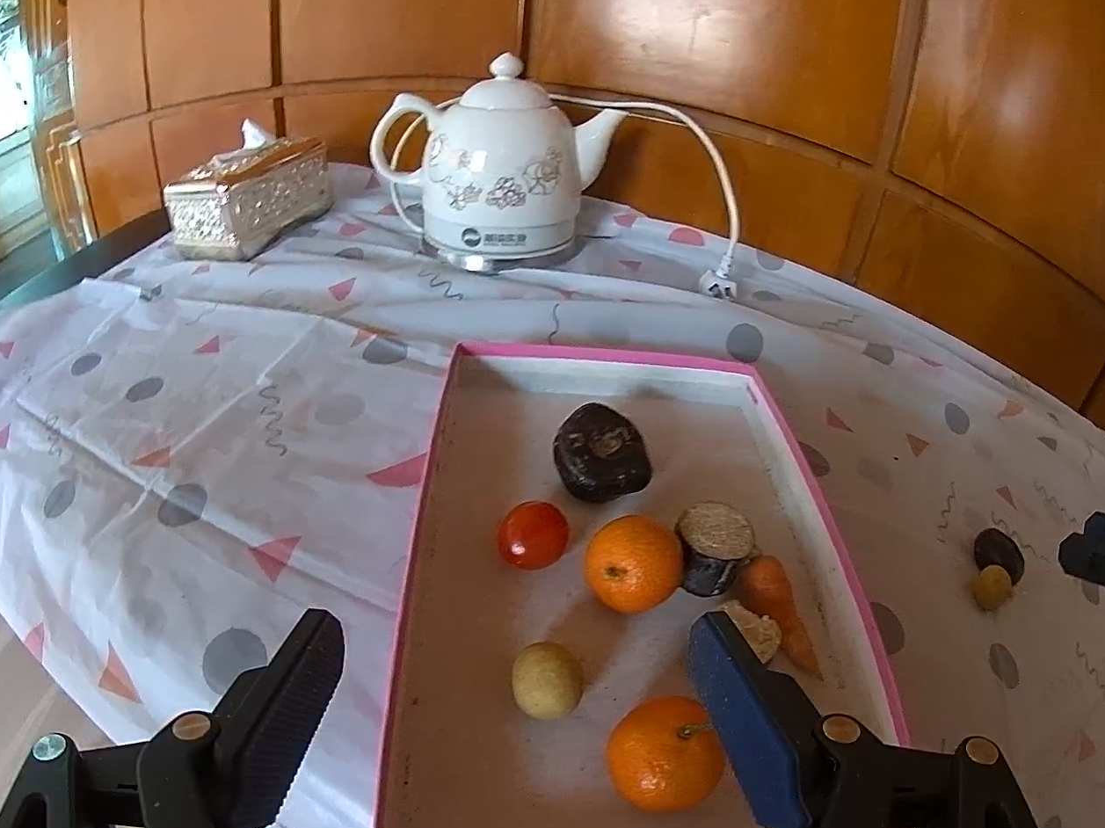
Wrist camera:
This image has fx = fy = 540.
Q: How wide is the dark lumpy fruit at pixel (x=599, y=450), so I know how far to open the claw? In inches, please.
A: About 1.8in
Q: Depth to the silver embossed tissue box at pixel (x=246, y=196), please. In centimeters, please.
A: About 45.2cm
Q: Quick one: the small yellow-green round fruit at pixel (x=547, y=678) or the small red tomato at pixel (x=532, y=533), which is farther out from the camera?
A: The small red tomato
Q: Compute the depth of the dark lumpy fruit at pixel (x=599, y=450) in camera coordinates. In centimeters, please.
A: About 25.5cm
